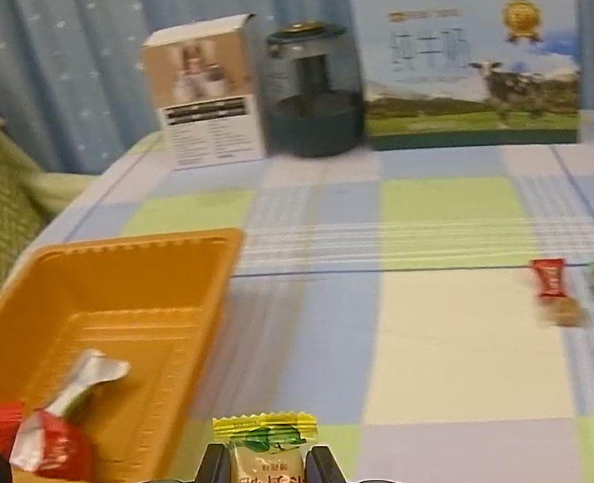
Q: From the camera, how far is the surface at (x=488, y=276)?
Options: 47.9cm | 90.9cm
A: 47.9cm
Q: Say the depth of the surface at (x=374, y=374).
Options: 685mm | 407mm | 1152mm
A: 407mm
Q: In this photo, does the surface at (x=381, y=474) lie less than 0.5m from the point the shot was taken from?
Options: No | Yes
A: Yes
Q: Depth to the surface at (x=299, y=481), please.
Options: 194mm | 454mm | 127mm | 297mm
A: 127mm
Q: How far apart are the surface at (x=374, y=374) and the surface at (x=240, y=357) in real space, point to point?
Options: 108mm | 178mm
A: 108mm
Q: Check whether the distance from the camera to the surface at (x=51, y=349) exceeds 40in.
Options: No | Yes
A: No
